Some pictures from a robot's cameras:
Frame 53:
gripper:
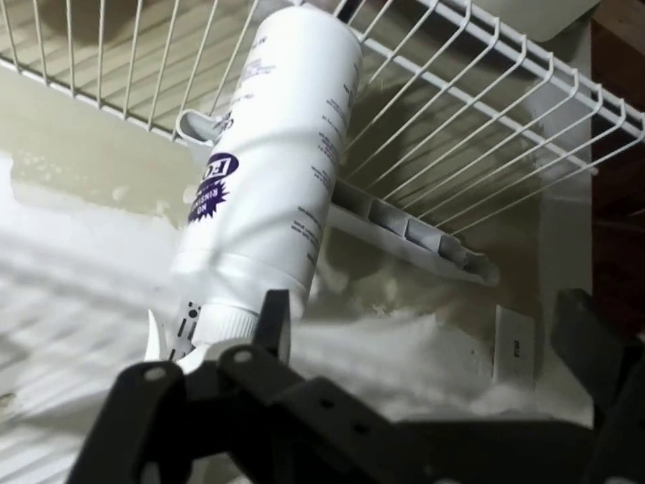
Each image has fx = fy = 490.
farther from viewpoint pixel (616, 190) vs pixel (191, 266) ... pixel (616, 190)
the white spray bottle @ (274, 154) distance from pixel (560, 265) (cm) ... 63.0
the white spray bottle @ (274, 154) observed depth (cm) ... 27.8
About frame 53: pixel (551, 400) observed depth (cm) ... 67.2
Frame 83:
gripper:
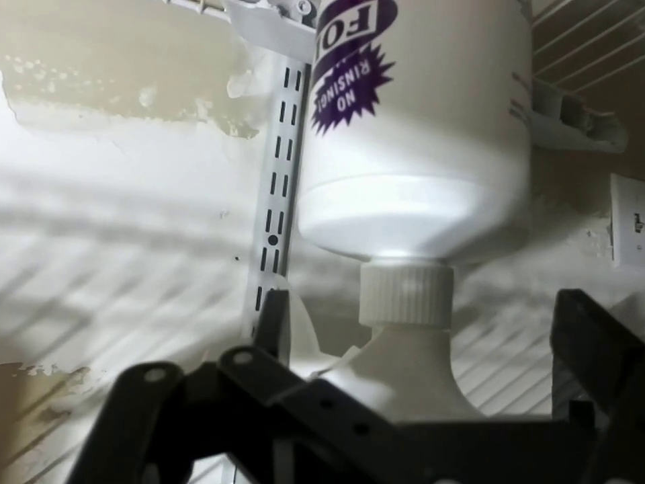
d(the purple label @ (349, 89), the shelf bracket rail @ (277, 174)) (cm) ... 27.0
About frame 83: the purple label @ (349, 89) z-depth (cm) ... 15.3
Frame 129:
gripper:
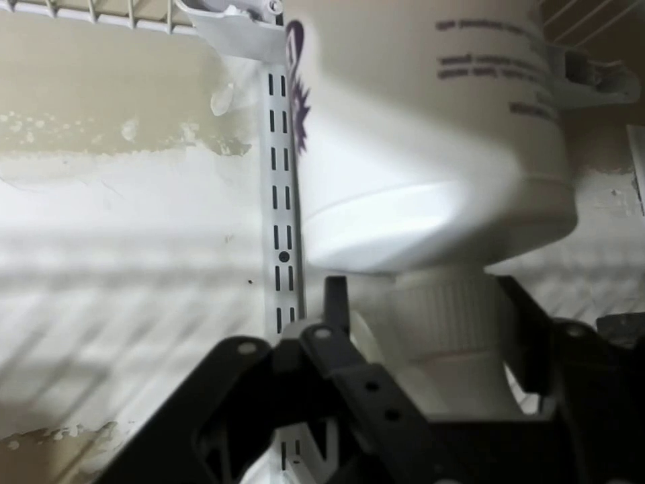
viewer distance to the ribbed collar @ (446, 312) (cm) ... 13.8
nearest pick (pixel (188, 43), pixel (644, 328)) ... pixel (188, 43)
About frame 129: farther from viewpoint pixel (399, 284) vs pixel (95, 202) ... pixel (95, 202)
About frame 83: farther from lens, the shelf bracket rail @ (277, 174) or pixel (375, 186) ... shelf bracket rail @ (277, 174)
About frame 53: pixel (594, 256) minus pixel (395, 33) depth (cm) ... 151.4
